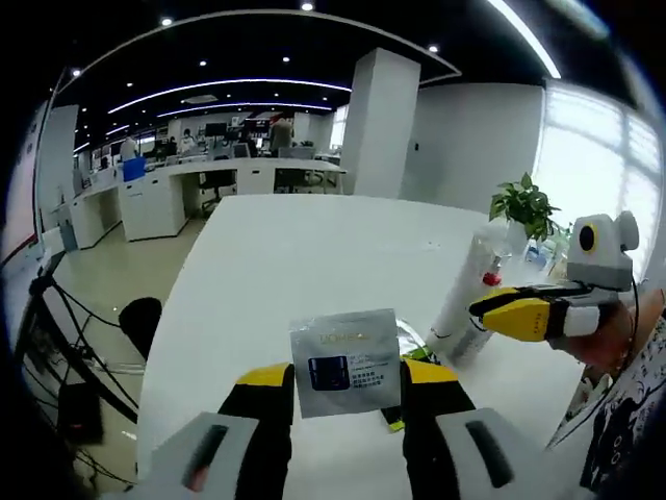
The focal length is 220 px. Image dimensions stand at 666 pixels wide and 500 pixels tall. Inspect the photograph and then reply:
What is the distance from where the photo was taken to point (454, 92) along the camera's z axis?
6.842ft

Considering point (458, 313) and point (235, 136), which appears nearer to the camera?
point (458, 313)

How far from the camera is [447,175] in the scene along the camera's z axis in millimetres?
2547

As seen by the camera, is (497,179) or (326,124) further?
(326,124)

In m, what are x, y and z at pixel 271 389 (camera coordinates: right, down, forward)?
(-0.030, 0.052, 0.077)

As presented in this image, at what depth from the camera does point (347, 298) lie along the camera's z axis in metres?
0.379

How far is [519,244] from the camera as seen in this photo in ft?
2.639

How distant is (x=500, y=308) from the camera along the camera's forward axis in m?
0.114

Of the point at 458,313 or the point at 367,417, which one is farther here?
the point at 458,313

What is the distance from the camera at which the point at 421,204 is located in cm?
118.1

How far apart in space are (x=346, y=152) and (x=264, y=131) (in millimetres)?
2140

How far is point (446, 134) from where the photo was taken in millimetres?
2422

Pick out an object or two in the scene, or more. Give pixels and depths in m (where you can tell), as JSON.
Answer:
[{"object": "white table", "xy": [302, 250], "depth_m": 0.506}, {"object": "flat silver sachet", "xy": [344, 359]}]

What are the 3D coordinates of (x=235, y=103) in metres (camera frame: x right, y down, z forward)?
(-2.661, -3.953, 3.898)

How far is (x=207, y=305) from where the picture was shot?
305 mm

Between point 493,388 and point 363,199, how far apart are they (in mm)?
962

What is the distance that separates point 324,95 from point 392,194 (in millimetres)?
3807

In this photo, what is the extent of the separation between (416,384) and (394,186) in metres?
2.895
